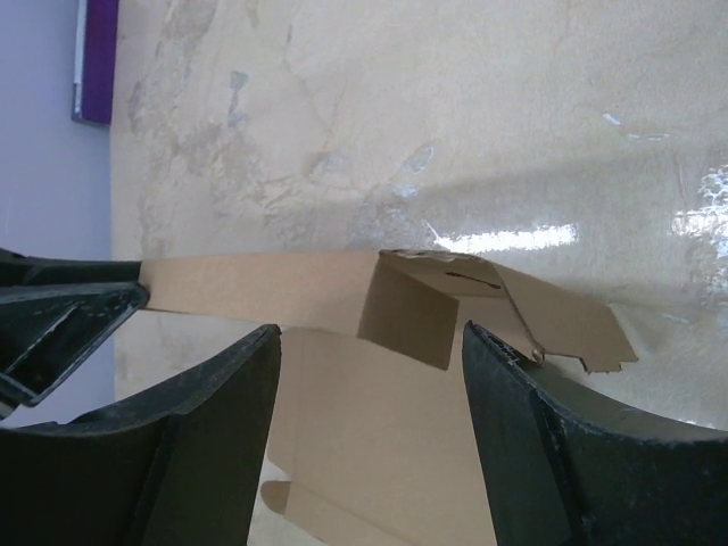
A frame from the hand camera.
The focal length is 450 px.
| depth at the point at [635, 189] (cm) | 21.1 |
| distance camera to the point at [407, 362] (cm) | 30.0 |
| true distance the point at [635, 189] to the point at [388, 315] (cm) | 14.2 |
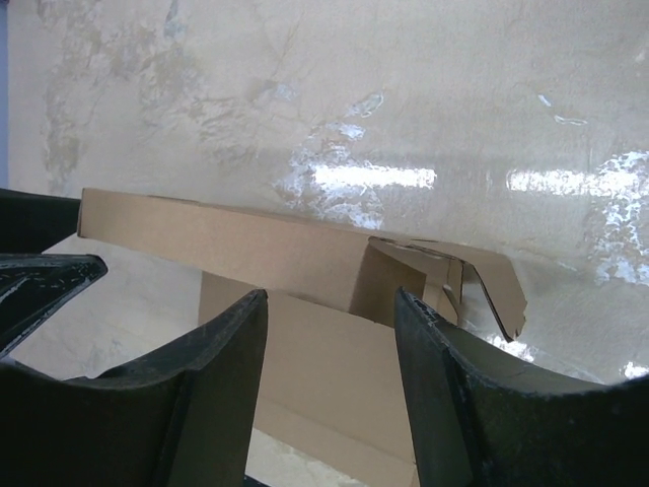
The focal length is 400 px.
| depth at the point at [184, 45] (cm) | 38.0 |
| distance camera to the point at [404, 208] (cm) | 28.1 |
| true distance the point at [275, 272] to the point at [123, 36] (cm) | 40.9 |
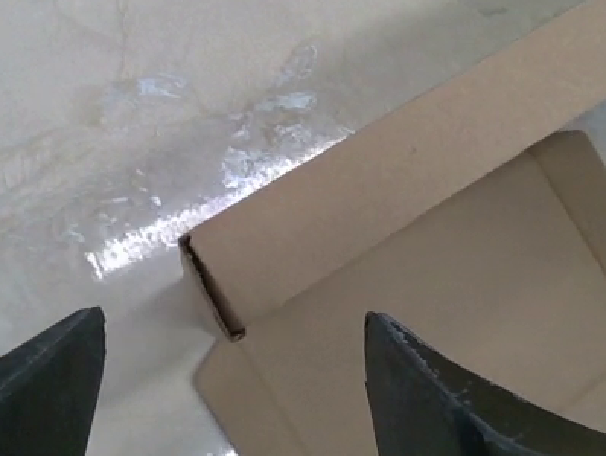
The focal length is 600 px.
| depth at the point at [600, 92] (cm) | 18.0 |
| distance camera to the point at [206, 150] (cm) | 29.4 |
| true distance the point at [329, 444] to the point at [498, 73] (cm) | 19.2 |
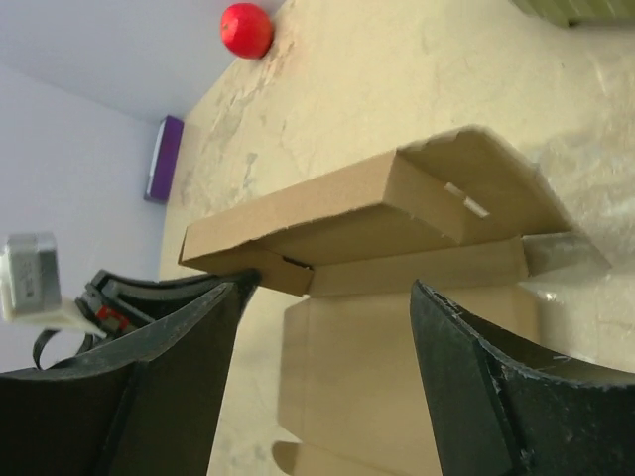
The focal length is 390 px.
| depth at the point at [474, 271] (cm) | 26.9 |
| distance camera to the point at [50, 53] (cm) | 69.9 |
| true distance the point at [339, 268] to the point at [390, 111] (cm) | 15.7 |
